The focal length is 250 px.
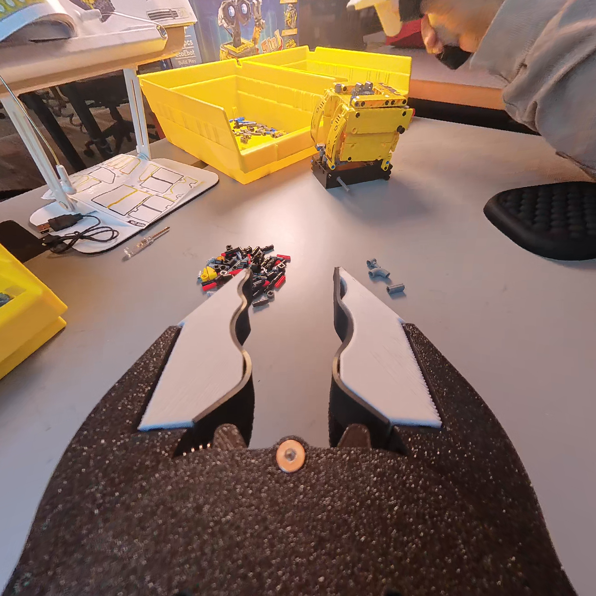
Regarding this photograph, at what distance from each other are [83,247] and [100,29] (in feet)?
0.722

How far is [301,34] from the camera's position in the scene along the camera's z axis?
62.2 cm

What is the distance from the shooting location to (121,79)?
1.418 meters

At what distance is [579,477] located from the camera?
0.154 metres

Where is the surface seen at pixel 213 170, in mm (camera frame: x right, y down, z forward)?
(-145, -218, 428)

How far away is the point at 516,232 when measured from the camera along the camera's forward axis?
28.9 centimetres

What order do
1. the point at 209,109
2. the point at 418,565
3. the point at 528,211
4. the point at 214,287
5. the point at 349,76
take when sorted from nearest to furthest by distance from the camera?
the point at 418,565 → the point at 214,287 → the point at 528,211 → the point at 209,109 → the point at 349,76

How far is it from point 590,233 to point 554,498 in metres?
0.277

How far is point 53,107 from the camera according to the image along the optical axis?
8.021 ft

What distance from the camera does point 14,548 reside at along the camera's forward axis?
140mm

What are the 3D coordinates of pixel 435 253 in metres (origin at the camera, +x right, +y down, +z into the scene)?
(0.158, -0.051, 0.286)

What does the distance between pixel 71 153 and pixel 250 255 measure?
77.30 inches

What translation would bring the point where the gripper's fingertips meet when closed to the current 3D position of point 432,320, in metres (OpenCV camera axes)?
(0.123, 0.035, 0.076)

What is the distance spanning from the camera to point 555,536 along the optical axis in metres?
0.138

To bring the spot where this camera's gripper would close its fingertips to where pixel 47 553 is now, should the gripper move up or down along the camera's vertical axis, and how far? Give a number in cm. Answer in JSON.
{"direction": "down", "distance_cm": 5.8}

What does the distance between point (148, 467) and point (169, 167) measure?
1.623ft

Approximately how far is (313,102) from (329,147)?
0.577 feet

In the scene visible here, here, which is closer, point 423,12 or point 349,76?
point 423,12

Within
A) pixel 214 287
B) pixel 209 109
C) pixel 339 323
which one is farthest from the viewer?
pixel 209 109

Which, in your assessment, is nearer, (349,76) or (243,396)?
(243,396)

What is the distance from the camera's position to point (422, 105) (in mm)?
574

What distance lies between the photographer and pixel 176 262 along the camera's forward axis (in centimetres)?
28.5

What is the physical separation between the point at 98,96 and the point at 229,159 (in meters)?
1.838

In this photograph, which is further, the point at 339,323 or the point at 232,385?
the point at 339,323

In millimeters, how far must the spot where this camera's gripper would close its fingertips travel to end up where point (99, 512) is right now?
125

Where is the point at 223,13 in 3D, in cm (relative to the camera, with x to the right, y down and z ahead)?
(-14.2, -54.3, 47.7)

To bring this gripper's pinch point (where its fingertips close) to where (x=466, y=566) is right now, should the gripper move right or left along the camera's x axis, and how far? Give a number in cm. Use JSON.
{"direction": "right", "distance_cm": 2.6}
